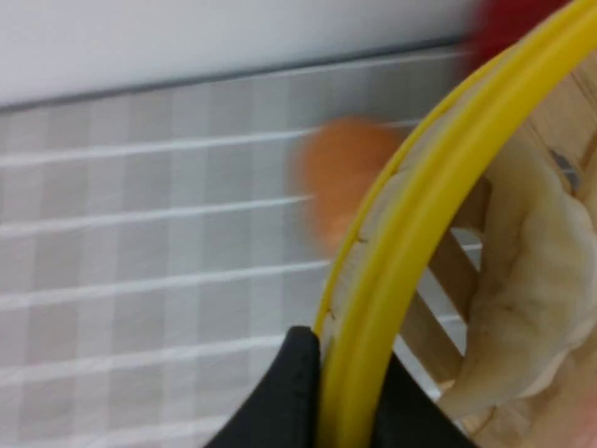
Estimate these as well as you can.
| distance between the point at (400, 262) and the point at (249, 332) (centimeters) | 23.8 |
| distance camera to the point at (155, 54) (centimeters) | 30.3 |
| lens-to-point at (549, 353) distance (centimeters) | 10.4 |
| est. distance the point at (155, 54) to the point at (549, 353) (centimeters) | 26.0 |
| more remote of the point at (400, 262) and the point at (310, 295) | point at (310, 295) |
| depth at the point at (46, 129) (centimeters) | 32.8 |
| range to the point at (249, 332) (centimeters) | 30.5 |
